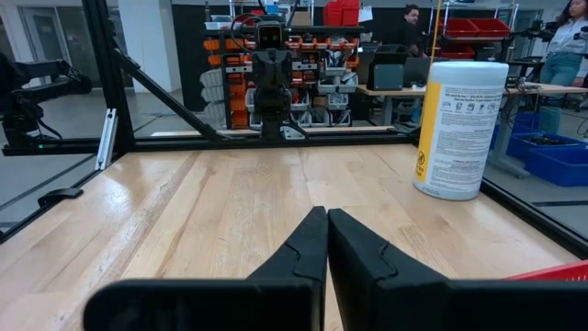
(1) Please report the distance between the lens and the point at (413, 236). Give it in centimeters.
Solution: ~40.5 centimeters
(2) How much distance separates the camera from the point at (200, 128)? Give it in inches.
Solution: ~29.2 inches
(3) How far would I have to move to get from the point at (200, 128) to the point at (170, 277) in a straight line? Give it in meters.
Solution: ~0.474 meters
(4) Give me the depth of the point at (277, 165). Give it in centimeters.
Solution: ~64.0 centimeters
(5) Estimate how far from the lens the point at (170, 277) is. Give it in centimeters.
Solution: ~33.4 centimeters
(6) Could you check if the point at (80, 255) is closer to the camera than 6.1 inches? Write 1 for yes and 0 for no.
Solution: 0
